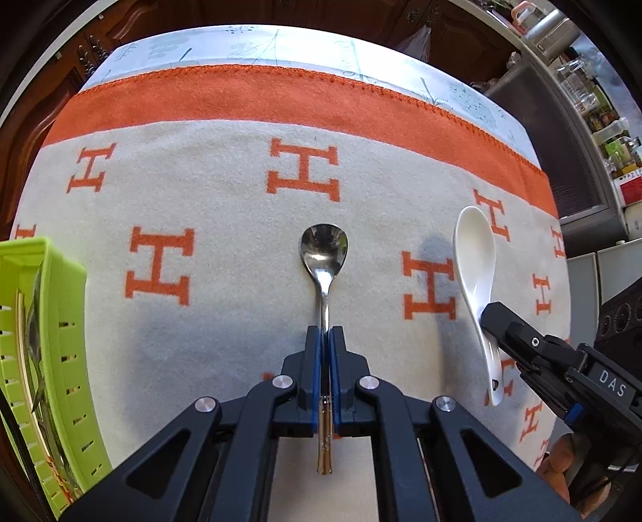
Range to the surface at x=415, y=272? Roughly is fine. 0.16 metres, roughly.
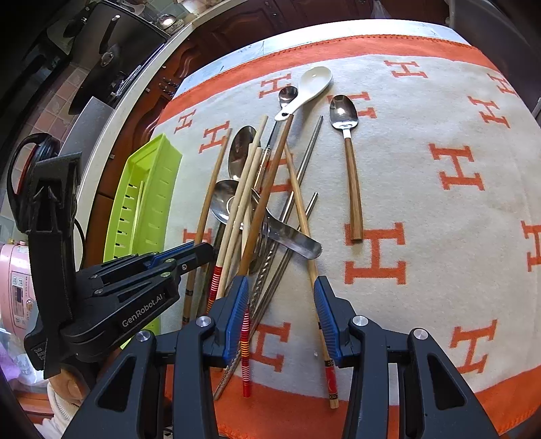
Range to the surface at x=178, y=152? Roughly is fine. 0.26 metres, roughly.
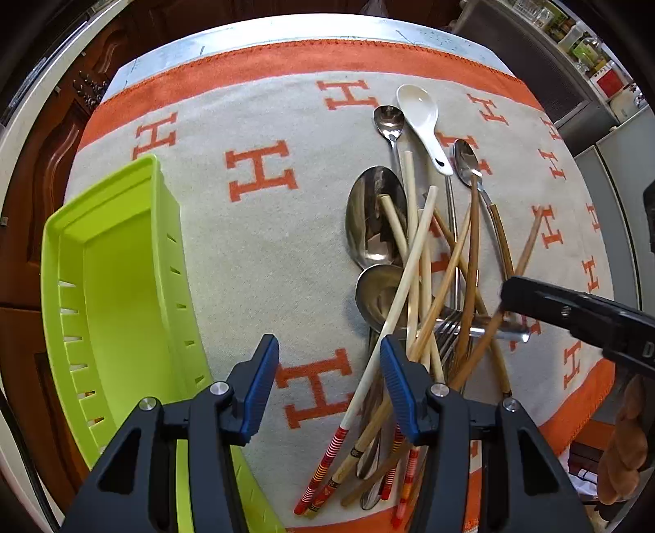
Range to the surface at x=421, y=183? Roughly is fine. 0.17 metres, roughly.
